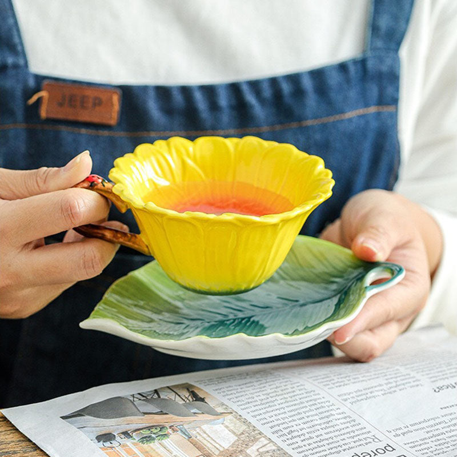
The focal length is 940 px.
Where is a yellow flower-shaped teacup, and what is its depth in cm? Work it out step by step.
Location: (213, 207)
Edges: (78, 227), (330, 195)
Size in the image = sqrt((330 - 78)**2 + (227 - 195)**2) = 254 px
Real size ~ 12.2 cm
Distance = focal length * real size / size in the image = 940 * 12.2 / 254 = 45.1 cm
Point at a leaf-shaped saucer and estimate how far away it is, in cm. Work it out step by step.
Location: (246, 315)
Edges: (81, 327), (404, 274)
Size in the image = sqrt((404 - 81)**2 + (327 - 274)**2) = 327 px
Real size ~ 16.0 cm
Distance = focal length * real size / size in the image = 940 * 16.0 / 327 = 46.0 cm
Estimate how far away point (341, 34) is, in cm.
57.4
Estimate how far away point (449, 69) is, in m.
0.609
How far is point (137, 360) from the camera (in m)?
0.571
